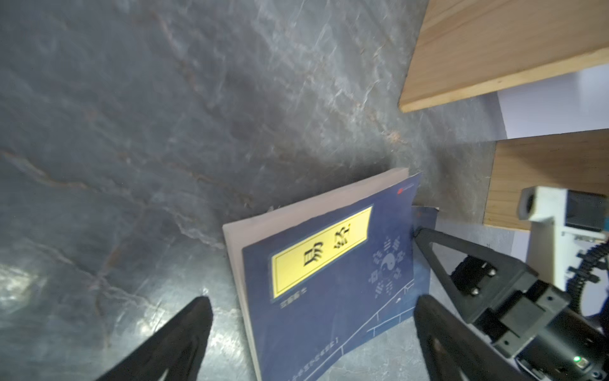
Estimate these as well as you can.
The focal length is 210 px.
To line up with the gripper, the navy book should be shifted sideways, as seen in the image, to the left.
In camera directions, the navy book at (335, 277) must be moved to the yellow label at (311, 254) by 1.8 cm to the left, 2.2 cm up and 1.9 cm back.
